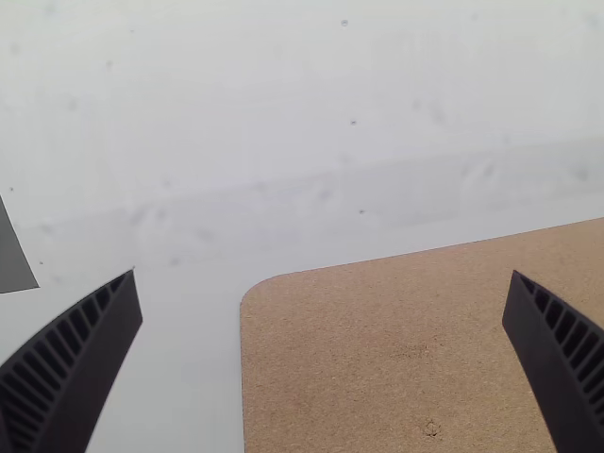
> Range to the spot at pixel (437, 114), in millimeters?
about 732 mm
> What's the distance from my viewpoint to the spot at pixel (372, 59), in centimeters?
about 68.0 cm
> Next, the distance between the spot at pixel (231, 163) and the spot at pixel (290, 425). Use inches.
about 19.2 in
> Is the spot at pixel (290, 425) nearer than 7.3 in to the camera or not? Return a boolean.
false
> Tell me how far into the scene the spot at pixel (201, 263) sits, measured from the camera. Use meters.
about 0.485 m
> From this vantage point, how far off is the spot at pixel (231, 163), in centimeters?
about 73.7 cm
